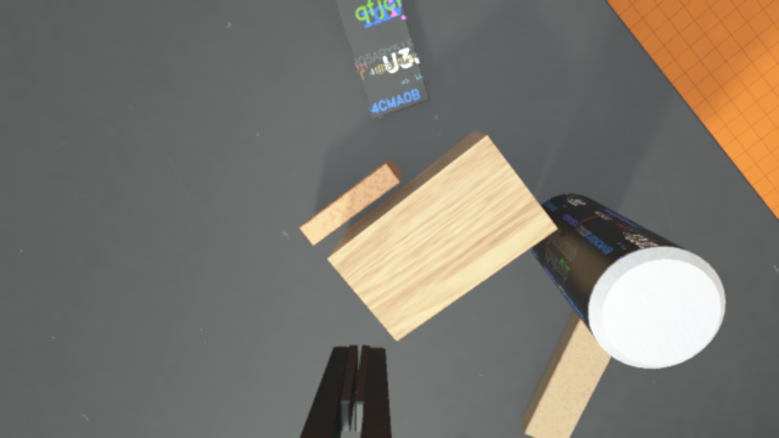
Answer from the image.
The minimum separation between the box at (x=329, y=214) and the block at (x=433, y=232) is 0.006m.
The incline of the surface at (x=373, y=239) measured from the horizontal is 0°.
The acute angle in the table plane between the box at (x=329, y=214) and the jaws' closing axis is 38°.
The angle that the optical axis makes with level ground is 76°.
